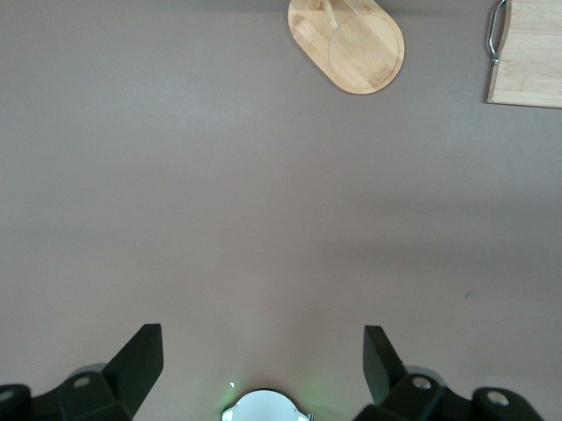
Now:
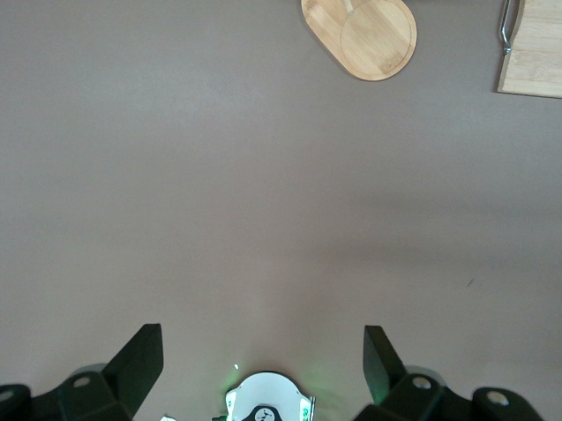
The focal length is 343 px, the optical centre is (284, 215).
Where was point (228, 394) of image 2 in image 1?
[224, 414]
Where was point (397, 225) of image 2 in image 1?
[391, 238]
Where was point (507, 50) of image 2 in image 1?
[495, 61]
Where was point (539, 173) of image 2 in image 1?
[533, 182]
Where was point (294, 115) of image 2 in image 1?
[284, 130]
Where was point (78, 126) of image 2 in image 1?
[68, 146]
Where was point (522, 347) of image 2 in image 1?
[523, 358]
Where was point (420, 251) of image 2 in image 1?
[415, 264]
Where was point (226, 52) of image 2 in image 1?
[214, 69]
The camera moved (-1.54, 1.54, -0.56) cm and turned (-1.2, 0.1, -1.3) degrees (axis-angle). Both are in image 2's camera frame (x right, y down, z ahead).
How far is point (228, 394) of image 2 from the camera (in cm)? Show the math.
In image 1: (224, 414)
Lens distortion: small
With the camera's turn undone = (224, 414) rotated by (1.2, -0.1, 1.3) degrees = (220, 403)
Shift in y = 403 - 394 = 9 px, too small to triangulate
Depth ≈ 75.9 cm
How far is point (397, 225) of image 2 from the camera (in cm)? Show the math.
In image 1: (391, 238)
Lens distortion: small
With the camera's turn undone = (391, 238) rotated by (1.2, -0.1, 1.3) degrees = (390, 233)
Shift in y = 233 - 225 = 8 px, too small to triangulate
Depth ≈ 66.1 cm
